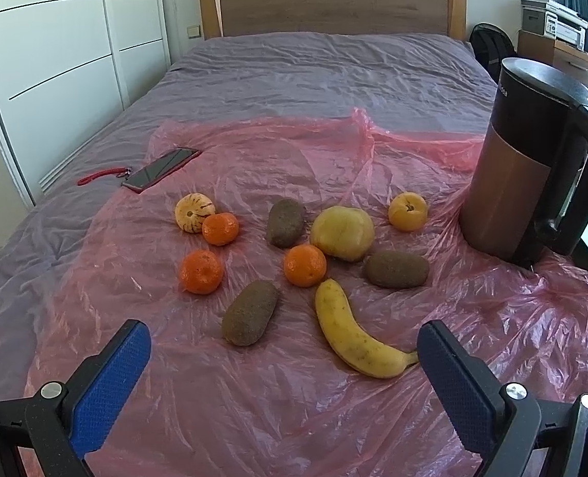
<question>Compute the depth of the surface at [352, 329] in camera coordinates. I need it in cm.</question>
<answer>27 centimeters</answer>
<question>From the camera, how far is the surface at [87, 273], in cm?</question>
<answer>34 centimeters</answer>
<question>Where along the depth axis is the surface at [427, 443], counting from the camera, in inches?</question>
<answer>7 inches</answer>
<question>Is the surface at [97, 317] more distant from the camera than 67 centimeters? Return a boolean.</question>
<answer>False</answer>
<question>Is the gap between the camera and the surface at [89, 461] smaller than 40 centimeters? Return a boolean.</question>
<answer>True</answer>
